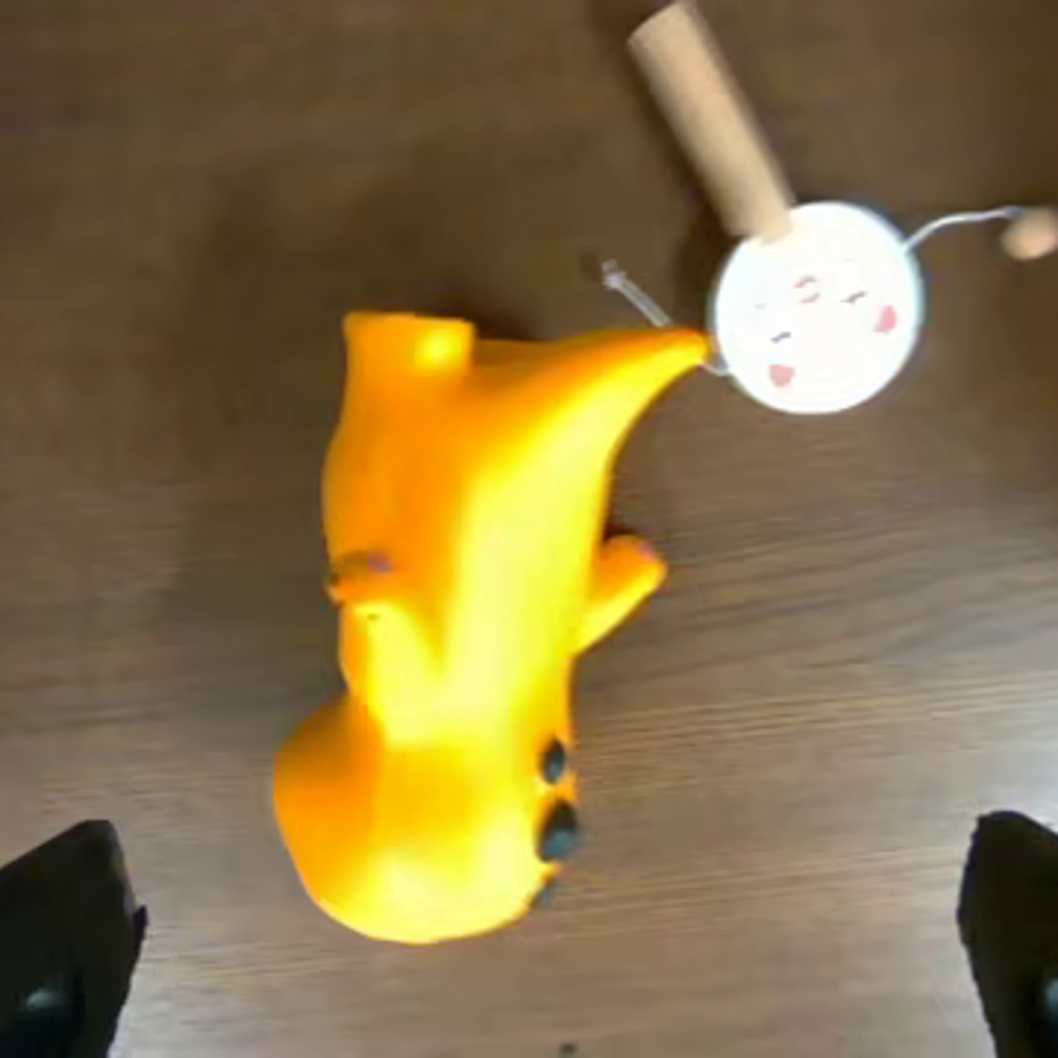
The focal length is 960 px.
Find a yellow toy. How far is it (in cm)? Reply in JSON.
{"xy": [480, 589], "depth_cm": 18.0}
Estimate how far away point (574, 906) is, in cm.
26.2
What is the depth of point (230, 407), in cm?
23.7
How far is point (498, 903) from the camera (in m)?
0.199
